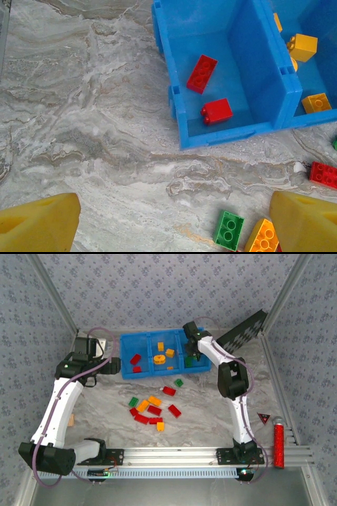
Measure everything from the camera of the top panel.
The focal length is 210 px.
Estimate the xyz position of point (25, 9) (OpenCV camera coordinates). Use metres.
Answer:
(-0.303, -0.243, 0.425)

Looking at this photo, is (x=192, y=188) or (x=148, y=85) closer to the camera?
(x=192, y=188)

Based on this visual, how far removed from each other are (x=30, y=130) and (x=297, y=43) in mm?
501

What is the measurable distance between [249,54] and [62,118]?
1.107ft

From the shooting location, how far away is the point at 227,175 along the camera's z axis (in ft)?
1.121

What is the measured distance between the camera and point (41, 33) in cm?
41.0

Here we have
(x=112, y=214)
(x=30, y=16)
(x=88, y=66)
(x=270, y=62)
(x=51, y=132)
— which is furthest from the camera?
(x=30, y=16)

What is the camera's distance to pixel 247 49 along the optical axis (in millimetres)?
334

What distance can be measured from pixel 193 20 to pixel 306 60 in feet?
0.746

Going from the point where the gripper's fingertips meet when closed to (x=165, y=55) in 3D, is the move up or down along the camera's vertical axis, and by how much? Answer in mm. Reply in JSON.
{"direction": "up", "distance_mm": 129}

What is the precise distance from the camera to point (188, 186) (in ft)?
1.106

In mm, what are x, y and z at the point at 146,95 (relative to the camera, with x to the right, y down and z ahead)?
(-45, -57, 378)

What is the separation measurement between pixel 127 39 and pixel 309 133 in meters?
0.381

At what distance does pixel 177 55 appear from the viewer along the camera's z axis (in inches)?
15.51

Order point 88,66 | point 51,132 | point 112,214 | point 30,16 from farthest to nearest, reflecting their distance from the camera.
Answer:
point 30,16
point 88,66
point 51,132
point 112,214

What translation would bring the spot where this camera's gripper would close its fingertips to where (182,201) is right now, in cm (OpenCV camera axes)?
(1.8, 8.6, 23.8)

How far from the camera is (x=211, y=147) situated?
0.354 m

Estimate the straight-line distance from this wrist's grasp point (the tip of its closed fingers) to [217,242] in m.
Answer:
0.254

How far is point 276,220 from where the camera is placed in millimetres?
88

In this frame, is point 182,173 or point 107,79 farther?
point 107,79

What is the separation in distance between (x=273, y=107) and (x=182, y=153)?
0.158 metres

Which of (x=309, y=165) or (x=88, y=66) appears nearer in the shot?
(x=309, y=165)

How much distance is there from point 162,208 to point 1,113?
0.333 metres

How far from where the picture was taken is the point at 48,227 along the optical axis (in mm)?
72

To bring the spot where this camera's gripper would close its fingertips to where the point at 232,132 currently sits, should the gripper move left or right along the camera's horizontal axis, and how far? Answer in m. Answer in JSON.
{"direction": "right", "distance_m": 0.089}

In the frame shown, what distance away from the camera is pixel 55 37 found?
1.339 ft

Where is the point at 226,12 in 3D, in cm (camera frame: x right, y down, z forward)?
(9.9, -20.2, 36.3)
